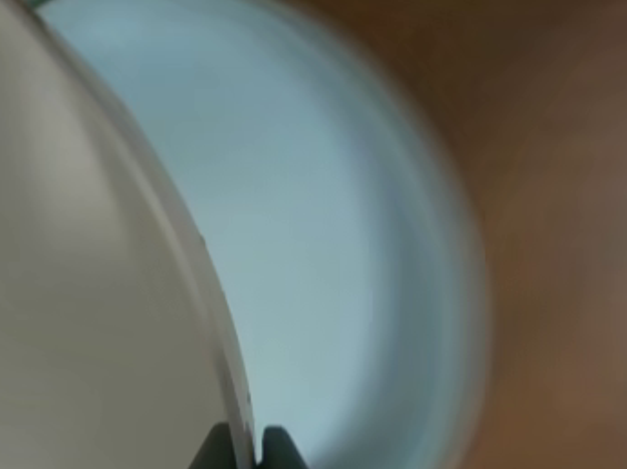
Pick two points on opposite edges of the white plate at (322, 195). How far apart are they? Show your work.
Actual size ~ 8.2 cm
Edge pixels: (218, 270), (435, 156)
Size in pixels = sqrt((435 - 218)**2 + (270 - 156)**2) = 245 px
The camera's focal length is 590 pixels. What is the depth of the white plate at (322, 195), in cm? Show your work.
Depth = focal length * actual size / size in pixels = 590 * 8.2 / 245 = 19.7 cm
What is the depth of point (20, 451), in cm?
13.5
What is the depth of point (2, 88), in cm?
11.6
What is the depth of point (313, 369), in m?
0.210
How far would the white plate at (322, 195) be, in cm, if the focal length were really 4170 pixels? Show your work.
Depth = focal length * actual size / size in pixels = 4170 * 8.2 / 245 = 139.6 cm
